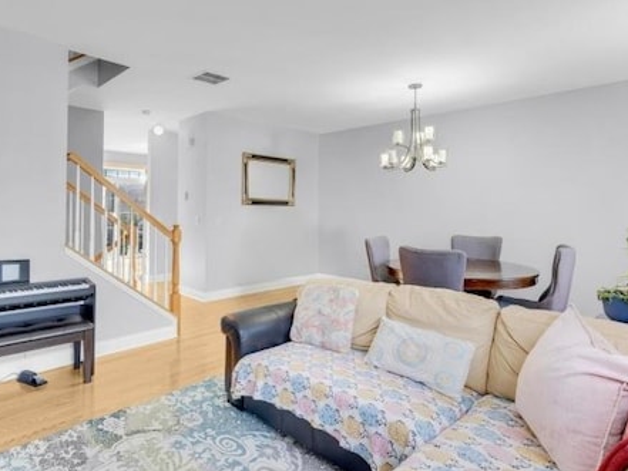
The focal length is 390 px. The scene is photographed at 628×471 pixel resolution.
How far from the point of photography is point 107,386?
2.75 meters

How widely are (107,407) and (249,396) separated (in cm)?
98

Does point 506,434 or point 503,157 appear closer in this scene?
point 506,434

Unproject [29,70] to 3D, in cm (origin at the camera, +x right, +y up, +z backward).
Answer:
(-211, 122, -268)

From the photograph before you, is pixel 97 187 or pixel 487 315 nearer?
pixel 487 315

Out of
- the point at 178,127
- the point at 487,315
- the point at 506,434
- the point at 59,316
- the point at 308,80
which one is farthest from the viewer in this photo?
the point at 178,127

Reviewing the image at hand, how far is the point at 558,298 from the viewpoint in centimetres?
319

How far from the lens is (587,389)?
137 centimetres

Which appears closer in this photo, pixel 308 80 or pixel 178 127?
pixel 308 80

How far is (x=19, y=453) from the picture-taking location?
1975 millimetres

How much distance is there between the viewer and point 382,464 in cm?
168

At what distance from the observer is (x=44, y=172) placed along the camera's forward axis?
2.81 metres

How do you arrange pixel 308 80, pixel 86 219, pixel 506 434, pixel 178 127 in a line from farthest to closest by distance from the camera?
pixel 178 127 → pixel 86 219 → pixel 308 80 → pixel 506 434

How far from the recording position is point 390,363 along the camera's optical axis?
6.81ft

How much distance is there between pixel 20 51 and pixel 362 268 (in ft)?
16.0

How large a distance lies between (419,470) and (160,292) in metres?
4.51

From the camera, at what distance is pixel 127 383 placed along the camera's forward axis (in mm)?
2807

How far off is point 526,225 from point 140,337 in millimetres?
4193

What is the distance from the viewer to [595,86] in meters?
4.02

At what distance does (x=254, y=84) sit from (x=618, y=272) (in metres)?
3.99

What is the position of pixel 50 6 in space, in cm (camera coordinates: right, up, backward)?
(-166, 145, -226)

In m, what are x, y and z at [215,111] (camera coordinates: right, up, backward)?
(-1.28, 1.62, -4.91)

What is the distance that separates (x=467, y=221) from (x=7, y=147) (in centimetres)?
474
